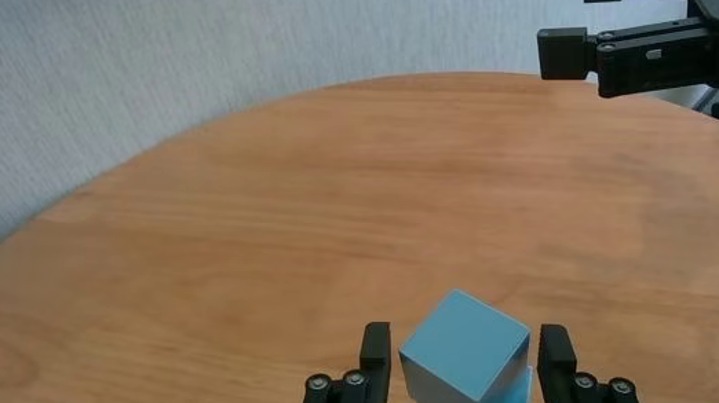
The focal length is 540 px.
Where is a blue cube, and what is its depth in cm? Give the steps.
Pixel: (463, 358)
Opposite edges: (415, 332), (509, 389)
Size in pixels = √((509 - 415)² + (389 - 332)²) = 110 px
Real size ≈ 3.5 cm
Depth = focal length × real size / size in pixels = 540 × 3.5 / 110 = 17.2 cm
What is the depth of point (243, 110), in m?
0.47
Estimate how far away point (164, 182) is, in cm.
40.3
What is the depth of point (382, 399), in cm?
14.3
